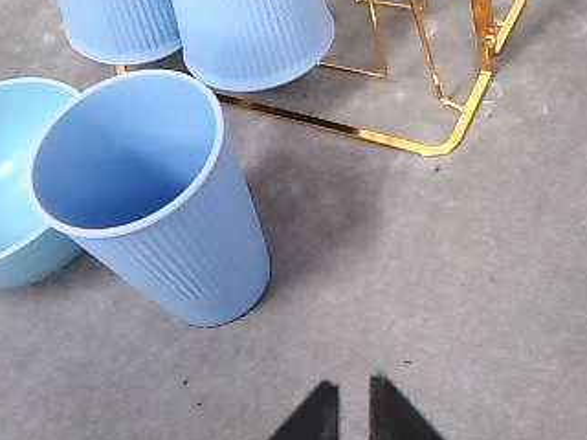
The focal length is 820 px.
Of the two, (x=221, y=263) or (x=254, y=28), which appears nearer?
(x=221, y=263)

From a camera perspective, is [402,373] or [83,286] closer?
[402,373]

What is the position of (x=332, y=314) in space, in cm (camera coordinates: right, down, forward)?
(1.9, 4.5, 39.2)

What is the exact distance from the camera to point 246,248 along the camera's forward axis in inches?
14.51

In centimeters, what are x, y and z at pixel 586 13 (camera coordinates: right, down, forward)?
(16.3, -11.5, 45.0)

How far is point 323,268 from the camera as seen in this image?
40.7cm

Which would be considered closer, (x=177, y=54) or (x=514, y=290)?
(x=514, y=290)

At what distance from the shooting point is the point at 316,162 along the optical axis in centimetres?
44.5

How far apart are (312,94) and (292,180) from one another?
60 millimetres

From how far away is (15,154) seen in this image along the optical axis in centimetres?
47.9

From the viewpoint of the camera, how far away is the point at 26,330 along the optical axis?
1.430ft

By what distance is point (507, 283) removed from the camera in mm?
375

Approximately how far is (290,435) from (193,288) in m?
0.26

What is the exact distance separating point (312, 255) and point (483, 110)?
120 mm

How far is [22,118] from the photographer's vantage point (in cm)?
46.9

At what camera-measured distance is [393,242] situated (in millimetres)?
404

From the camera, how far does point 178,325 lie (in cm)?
41.3

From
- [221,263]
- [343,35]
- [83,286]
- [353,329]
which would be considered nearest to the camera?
[221,263]

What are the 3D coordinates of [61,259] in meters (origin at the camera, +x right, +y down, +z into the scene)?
(-0.115, 0.020, 0.423)

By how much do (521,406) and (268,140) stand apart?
204 millimetres

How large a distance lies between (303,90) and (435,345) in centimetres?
18.0

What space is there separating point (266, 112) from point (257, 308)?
0.13 m

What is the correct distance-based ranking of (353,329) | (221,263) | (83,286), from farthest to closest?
(83,286), (353,329), (221,263)
